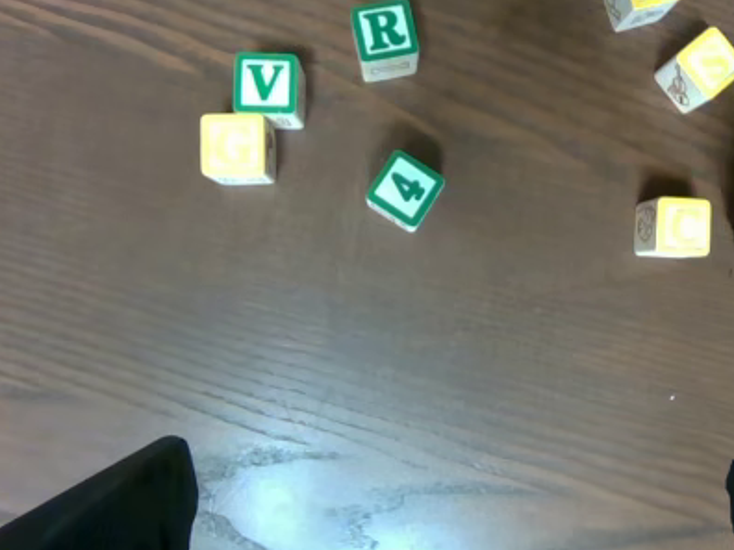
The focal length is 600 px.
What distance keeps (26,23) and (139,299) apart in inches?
6.17

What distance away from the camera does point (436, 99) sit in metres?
0.329

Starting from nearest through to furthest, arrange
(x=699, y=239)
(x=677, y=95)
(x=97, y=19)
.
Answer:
(x=699, y=239) → (x=677, y=95) → (x=97, y=19)

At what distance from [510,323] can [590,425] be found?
73 millimetres

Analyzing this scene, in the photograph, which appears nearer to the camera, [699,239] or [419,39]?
[699,239]

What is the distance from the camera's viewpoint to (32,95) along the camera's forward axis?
33.9cm

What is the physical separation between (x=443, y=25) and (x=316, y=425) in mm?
230

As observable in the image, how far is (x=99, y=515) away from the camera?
0.261 feet

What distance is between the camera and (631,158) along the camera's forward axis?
323 millimetres

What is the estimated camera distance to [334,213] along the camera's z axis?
331 mm

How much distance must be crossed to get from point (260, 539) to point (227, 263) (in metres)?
0.147

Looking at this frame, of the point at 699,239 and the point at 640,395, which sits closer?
the point at 699,239

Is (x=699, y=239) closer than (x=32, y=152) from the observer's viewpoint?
Yes

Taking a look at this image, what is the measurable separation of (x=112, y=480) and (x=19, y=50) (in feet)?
1.078

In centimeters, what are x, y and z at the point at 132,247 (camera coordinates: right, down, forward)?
(-12.1, -1.5, 33.6)

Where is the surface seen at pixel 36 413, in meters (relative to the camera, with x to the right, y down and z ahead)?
(-0.167, 0.071, 0.338)

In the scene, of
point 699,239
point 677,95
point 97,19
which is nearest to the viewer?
point 699,239

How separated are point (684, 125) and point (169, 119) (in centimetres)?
28.6

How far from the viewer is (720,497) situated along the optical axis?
31.9 cm

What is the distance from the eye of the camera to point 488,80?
1.076 feet

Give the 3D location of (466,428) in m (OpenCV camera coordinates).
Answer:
(0.055, 0.084, 0.327)

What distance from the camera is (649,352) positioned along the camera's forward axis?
0.322 m

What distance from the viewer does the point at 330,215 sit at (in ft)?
1.087
